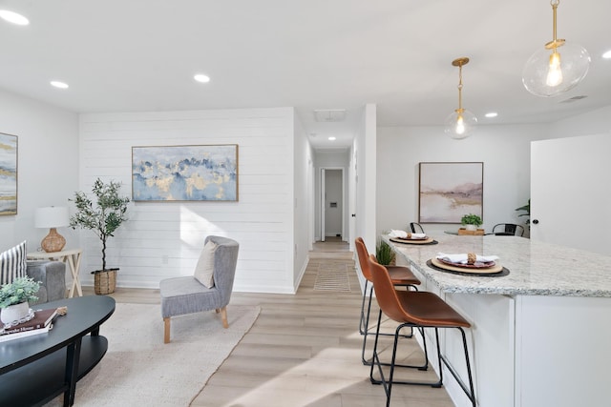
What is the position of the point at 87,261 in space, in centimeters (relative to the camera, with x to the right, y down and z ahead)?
(-325, 87, 409)

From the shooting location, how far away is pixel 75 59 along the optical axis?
249 centimetres

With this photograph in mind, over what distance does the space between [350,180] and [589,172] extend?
4005 millimetres

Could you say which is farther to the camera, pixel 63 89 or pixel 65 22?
pixel 63 89

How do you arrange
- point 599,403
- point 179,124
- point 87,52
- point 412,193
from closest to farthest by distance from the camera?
point 599,403, point 87,52, point 179,124, point 412,193

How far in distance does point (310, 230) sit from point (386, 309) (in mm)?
5273

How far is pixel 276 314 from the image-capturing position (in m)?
3.09

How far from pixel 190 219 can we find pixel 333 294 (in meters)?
2.28

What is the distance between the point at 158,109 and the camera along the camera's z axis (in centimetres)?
385

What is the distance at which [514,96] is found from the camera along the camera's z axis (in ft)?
11.3

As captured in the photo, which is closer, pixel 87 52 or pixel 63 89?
pixel 87 52

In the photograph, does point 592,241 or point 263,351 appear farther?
point 592,241

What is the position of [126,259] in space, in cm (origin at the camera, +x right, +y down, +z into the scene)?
(-263, 83, 403)

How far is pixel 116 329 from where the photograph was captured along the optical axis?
107 inches

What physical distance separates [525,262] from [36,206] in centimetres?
511

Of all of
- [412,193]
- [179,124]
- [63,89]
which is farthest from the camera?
[412,193]

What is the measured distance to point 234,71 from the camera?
2.74m

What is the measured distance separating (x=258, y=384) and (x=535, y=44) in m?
3.39

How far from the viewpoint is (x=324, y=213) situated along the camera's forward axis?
8.05m

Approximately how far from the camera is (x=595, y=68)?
2.71 m

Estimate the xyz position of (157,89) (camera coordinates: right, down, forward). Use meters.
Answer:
(-1.71, -1.32, 3.16)

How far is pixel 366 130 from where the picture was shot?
364 cm

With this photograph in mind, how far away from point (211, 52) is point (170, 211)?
7.92 feet
